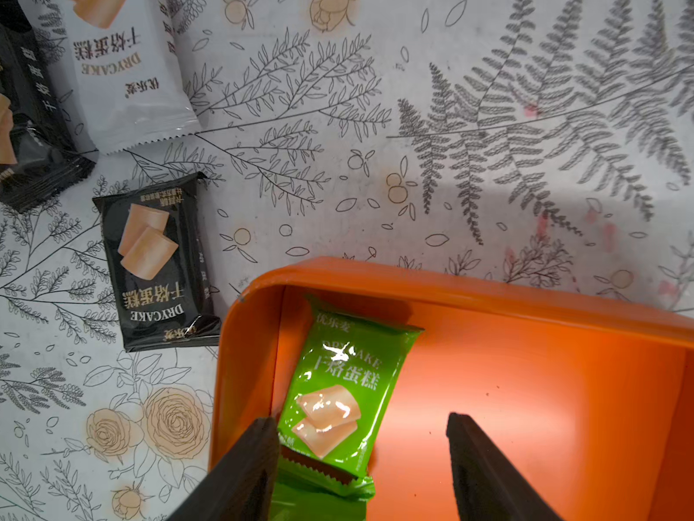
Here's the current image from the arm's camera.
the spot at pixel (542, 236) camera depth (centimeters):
12.9
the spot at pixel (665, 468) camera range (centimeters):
12.5
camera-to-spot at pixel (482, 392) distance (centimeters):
13.6
